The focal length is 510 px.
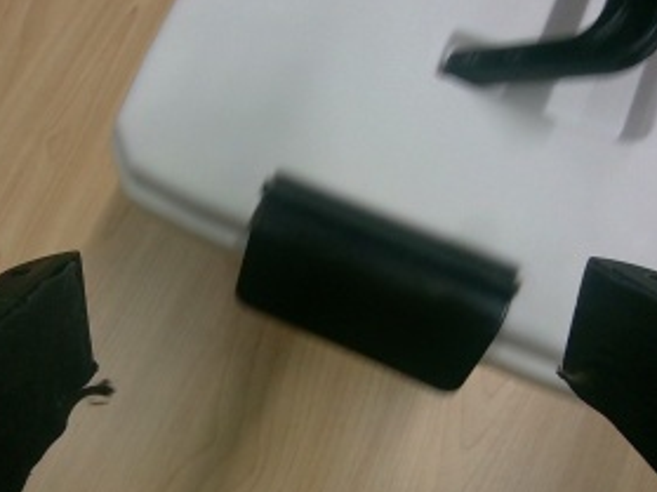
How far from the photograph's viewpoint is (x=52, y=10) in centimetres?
32.1

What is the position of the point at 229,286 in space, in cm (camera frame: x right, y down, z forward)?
(-5.5, 2.2, 27.8)

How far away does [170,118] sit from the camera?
0.469 ft

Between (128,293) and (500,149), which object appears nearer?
(500,149)

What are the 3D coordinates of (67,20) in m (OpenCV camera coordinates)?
(-0.170, -0.147, 0.319)

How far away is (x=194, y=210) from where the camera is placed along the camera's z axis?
142 millimetres

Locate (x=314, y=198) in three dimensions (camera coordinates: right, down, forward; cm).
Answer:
(-0.4, -1.2, 13.6)

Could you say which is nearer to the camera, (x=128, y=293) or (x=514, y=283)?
(x=514, y=283)

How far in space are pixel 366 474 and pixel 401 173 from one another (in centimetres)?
17.7

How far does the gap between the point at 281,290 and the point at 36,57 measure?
0.920ft

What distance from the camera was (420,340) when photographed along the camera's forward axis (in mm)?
132

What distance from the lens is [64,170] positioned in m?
0.293

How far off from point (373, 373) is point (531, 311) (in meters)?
0.147

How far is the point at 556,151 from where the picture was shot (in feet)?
0.472

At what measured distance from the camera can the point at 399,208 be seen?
0.139 m

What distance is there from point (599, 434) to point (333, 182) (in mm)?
213

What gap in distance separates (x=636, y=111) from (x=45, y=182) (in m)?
0.290

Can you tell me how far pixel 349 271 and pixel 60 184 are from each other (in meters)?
0.234

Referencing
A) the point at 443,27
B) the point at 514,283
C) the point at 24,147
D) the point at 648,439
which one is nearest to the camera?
the point at 648,439

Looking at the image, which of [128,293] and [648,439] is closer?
[648,439]

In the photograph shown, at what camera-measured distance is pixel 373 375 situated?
0.879ft

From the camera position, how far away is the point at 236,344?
27.1cm

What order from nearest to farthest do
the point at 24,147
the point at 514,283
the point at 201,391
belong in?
the point at 514,283
the point at 201,391
the point at 24,147
